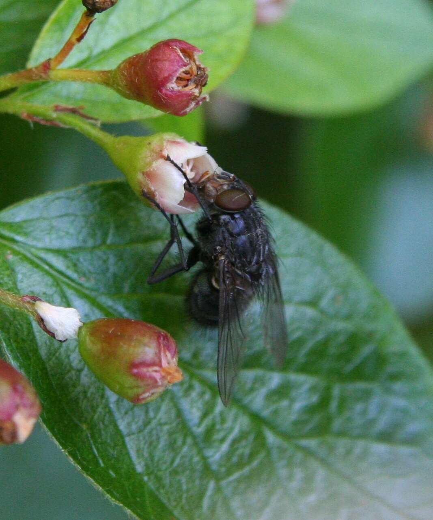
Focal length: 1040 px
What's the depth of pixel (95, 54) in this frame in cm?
5.6

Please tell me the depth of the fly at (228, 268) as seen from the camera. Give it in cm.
5.6

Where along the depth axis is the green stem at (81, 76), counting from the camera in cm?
5.0

